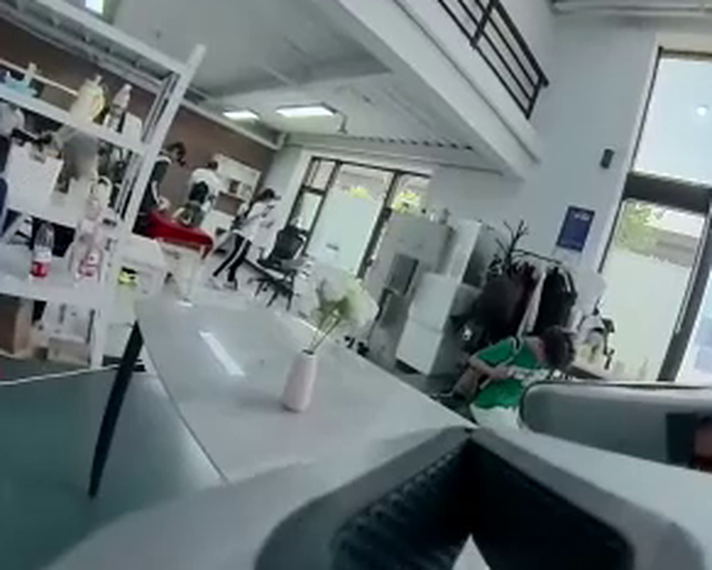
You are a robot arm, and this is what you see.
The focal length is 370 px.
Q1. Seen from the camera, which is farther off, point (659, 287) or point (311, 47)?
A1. Point (311, 47).

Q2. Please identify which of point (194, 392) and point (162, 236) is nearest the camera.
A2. Point (194, 392).

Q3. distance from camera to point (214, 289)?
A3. Around 5.16 meters.

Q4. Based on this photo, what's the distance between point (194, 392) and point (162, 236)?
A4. Around 3.74 meters.

